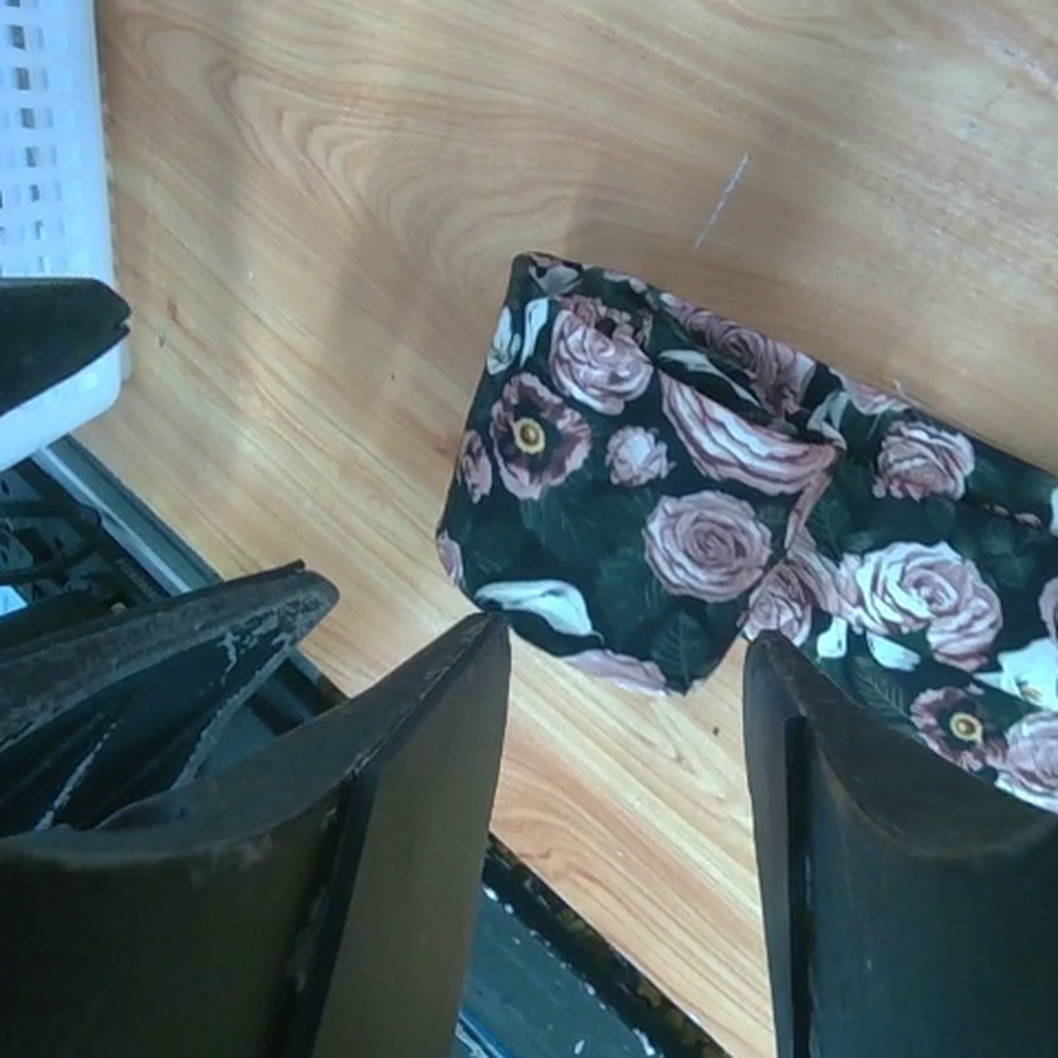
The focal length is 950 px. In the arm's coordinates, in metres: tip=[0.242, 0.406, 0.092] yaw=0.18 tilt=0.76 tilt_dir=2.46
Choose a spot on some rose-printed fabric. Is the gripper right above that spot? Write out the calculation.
Rose-printed fabric: pixel (710, 497)
Where the gripper would land: (704, 582)
Offset right in the image ≈ 0.000 m
Offset up in the image ≈ 0.015 m
Image right, in the arm's axes = (cos(yaw), sin(yaw)) = (cos(0.18), sin(0.18)) = (0.984, 0.179)
Image up, in the arm's axes = (-sin(yaw), cos(yaw)) = (-0.179, 0.984)
Move = offset right × image right + offset up × image up = 0.000 × (0.984, 0.179) + 0.015 × (-0.179, 0.984) = (-0.003, 0.015) m
New position = tip + move = (0.242, 0.406) + (-0.003, 0.015) = (0.239, 0.421) m
Distance to move = √((-0.003)² + 0.015²) = 0.015 m
Lined up (within 0.02 m)? 0.015 < 0.02, so yes
